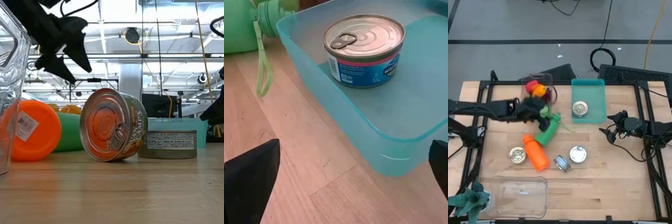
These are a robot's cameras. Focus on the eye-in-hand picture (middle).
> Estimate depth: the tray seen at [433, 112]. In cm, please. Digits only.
19.1
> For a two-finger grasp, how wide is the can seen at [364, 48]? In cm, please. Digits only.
7.3
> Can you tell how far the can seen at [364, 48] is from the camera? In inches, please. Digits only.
7.8
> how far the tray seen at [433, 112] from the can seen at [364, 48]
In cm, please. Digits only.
9.0
